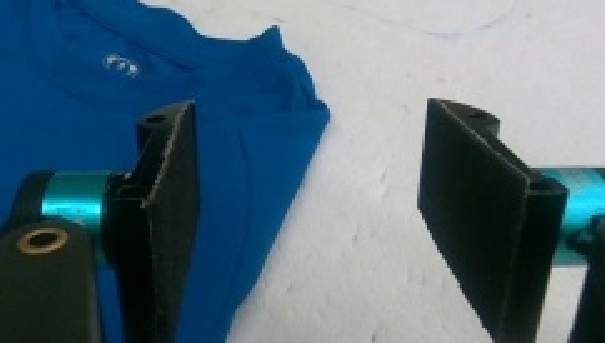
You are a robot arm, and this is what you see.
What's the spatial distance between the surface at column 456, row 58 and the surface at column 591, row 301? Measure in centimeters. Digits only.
17.2
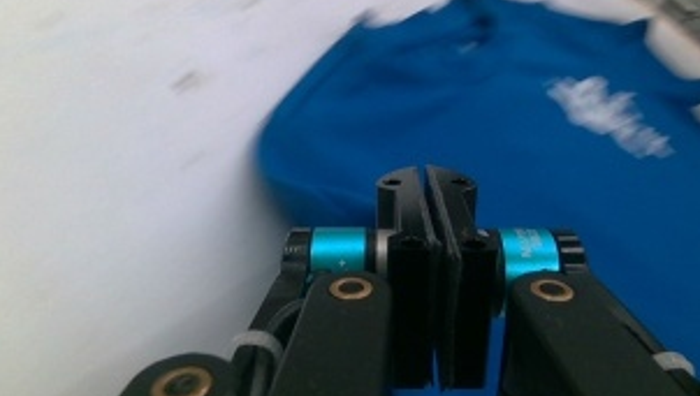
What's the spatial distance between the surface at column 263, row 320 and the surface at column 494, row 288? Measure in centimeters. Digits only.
4.0
